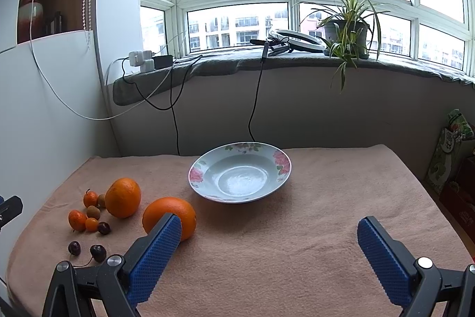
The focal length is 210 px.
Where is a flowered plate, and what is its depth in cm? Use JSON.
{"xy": [244, 172], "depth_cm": 39.3}
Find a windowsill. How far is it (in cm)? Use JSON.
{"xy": [215, 63], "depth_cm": 50.5}
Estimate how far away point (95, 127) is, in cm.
49.9
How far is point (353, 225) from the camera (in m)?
0.271
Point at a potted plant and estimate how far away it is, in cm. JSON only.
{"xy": [345, 25], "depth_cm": 40.0}
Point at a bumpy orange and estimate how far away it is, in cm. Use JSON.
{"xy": [123, 197], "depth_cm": 27.4}
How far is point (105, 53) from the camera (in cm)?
48.6
